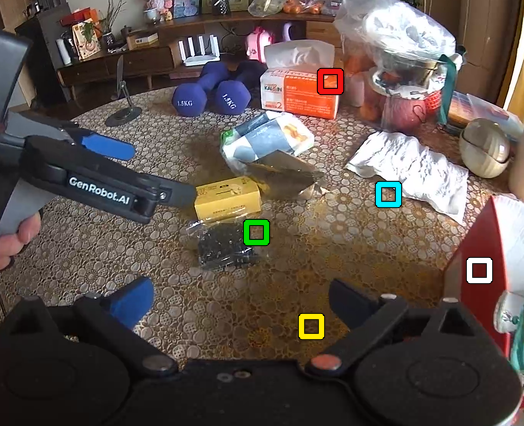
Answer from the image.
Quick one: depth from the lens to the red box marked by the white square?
6.6 in.
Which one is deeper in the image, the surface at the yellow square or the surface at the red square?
The surface at the red square.
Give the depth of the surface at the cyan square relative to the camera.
13.2 in.
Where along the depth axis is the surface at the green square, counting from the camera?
12.0 in.
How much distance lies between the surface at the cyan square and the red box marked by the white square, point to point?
7.1 in.
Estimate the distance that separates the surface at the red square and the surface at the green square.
10.9 in.
